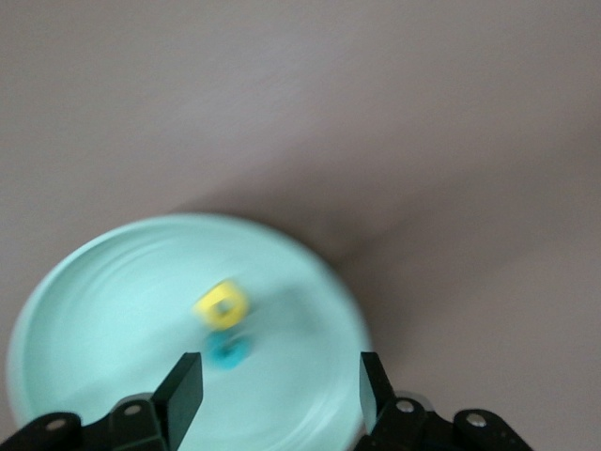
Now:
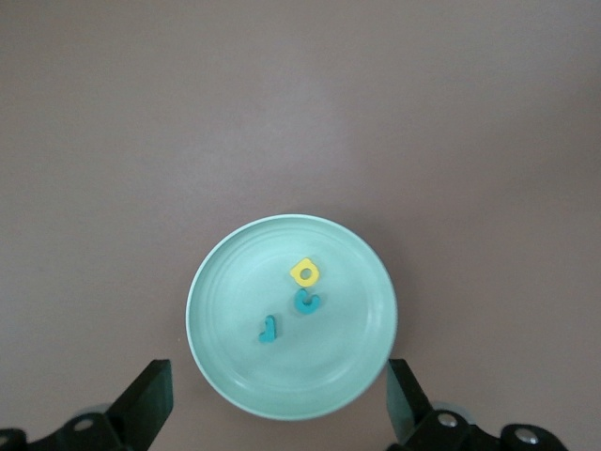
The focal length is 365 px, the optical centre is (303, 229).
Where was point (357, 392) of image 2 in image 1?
out of view
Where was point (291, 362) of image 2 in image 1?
[205, 435]
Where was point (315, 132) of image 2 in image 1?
[233, 60]
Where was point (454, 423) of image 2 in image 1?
on the gripper
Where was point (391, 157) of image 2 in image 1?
[368, 108]
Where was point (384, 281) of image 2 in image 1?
[350, 321]
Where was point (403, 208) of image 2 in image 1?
[386, 197]
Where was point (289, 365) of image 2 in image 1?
[203, 439]
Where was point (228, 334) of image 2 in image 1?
[100, 400]
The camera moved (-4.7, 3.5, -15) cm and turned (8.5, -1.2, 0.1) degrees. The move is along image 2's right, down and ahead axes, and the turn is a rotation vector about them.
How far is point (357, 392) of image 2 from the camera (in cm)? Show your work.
Match in image 1: out of view, so can't triangulate
Estimated depth ~ 34.6 cm
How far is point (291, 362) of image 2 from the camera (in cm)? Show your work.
Match in image 1: (205, 435)
Lens distortion: small
Corrected for the turn = (205, 435) rotated by (-8.5, 1.2, -0.1) degrees = (204, 512)
Parallax in y = 512 - 362 = 150 px
Pixels from centre = 512 - 229 = 283 px
Depth = (focal length * move down - pixels from centre * move ahead) / parallax = (365 * 3.5 - 283 * (-15)) / 150 = (1277.5 - (-4245)) / 150 = 5522.5 / 150 = 36.8 cm
